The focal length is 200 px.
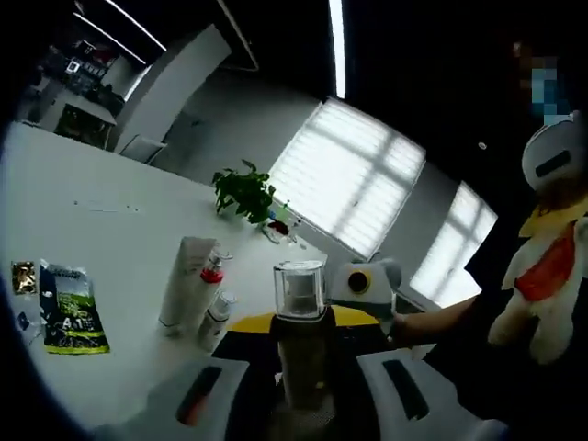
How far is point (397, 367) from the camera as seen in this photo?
0.04 meters

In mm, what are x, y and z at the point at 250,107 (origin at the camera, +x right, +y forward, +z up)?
(-786, 2733, 1854)

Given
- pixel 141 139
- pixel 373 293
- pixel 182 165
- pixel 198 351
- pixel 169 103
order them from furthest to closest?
pixel 182 165
pixel 169 103
pixel 141 139
pixel 198 351
pixel 373 293

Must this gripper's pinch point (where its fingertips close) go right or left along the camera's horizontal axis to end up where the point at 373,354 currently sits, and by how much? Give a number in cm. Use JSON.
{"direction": "right", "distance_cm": 3.1}

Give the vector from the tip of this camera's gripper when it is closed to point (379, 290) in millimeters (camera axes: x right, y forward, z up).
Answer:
(93, 68, -28)

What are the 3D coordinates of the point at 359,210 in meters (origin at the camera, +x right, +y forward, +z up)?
(0.809, 2.473, 0.122)

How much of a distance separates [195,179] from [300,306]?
3227 millimetres

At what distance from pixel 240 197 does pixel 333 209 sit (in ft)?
5.72

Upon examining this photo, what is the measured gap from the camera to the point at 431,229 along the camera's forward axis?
2240 mm

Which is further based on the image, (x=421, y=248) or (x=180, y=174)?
(x=180, y=174)

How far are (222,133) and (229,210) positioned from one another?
2.35m

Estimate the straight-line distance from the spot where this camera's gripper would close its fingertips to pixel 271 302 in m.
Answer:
0.46

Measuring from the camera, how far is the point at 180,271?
0.644 feet

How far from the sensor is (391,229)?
234.1 cm

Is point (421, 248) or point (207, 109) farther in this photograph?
point (207, 109)

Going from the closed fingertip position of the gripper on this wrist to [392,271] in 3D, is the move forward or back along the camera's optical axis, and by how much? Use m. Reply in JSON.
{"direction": "forward", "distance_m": 0.088}

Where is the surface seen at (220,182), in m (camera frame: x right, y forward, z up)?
(-0.448, 1.036, 0.216)

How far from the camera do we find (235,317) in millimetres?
380

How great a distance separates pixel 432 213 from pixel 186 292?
2.87 meters

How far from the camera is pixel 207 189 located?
1.44 metres

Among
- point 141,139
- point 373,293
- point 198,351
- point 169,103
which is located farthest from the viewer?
point 169,103

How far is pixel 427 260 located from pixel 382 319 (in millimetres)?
2695

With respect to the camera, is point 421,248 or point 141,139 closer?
point 141,139

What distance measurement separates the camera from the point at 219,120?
109.26 inches

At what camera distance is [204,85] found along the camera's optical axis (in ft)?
9.48

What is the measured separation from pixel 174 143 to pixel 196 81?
1280 millimetres

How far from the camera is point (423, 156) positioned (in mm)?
2333
